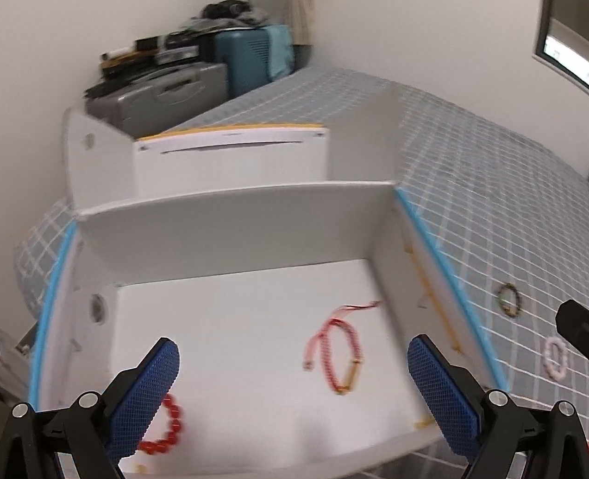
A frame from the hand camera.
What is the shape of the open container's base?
Rectangular
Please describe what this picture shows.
An open white box with blue edges holds a red beaded item and a red corded loop, while further bracelets lie on a grey patterned surface beside it and gripper fingers appear in the foreground.
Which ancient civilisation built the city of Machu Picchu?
Machu Picchu was built by the Inca civilisation.
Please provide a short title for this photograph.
Sorting Bracelets with a Gripper
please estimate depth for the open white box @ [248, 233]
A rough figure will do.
291 mm.
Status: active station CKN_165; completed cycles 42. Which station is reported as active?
CKN_165
